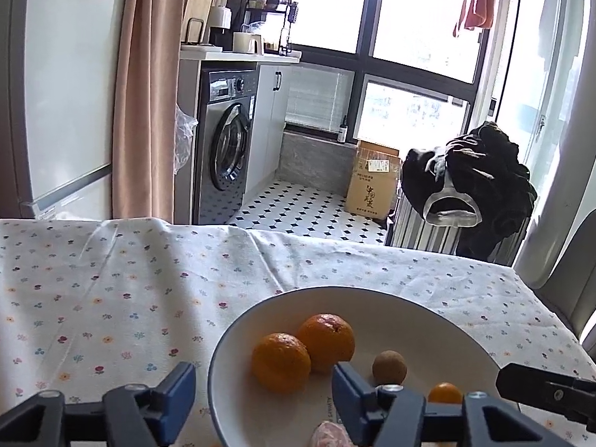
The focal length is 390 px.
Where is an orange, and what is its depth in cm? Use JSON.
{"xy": [279, 357], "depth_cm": 23.4}
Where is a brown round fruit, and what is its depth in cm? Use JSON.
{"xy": [388, 366], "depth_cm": 25.5}
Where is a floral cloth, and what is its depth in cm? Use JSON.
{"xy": [83, 309], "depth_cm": 29.7}
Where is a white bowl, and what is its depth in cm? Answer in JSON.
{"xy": [264, 431], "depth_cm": 21.7}
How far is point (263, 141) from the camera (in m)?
2.257
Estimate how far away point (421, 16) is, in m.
1.980
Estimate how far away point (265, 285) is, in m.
0.362
